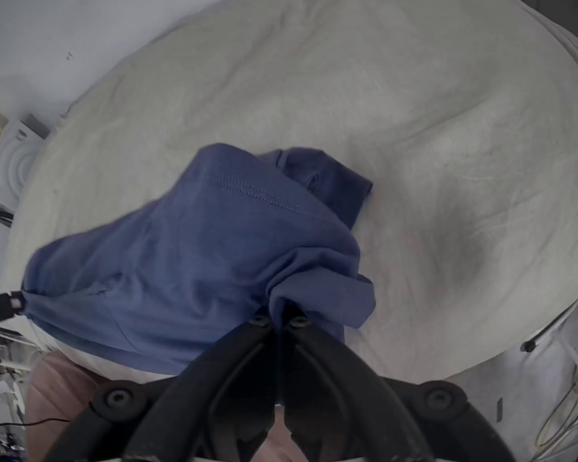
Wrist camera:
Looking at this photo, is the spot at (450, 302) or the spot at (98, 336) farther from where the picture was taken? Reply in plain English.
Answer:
Measured from the camera, the farther of the spot at (450, 302) and the spot at (98, 336) is the spot at (98, 336).
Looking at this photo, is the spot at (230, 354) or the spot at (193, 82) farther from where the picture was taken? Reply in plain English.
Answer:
Measured from the camera, the farther of the spot at (230, 354) and the spot at (193, 82) is the spot at (193, 82).
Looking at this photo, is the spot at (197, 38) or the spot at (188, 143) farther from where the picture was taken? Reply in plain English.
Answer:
Measured from the camera, the farther of the spot at (197, 38) and the spot at (188, 143) is the spot at (197, 38).
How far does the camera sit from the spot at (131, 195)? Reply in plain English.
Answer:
The estimated depth of the spot at (131, 195) from the camera is 22 centimeters.
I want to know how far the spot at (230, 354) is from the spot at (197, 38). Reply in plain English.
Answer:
As the crow flies, the spot at (230, 354) to the spot at (197, 38) is 57 centimeters.
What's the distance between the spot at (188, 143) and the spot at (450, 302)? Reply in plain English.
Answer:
As the crow flies, the spot at (188, 143) to the spot at (450, 302) is 27 centimeters.
